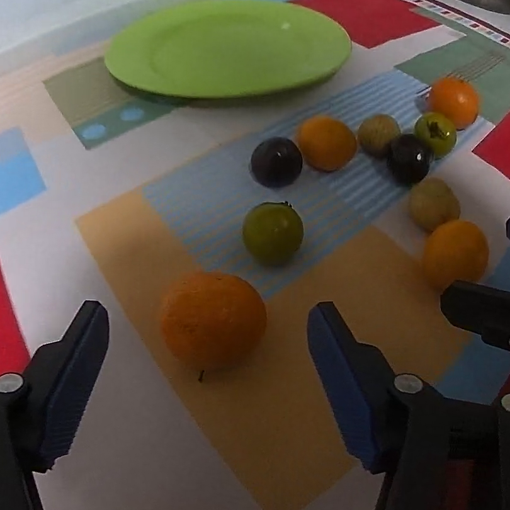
Q1. Would the orange near (213,317) go between two walls 57 millimetres apart? Return a boolean.
A1. True

Q2. Say how far the orange near (213,317) is from the green plate near (203,50). Answer in mm. Just the number.
A2. 273

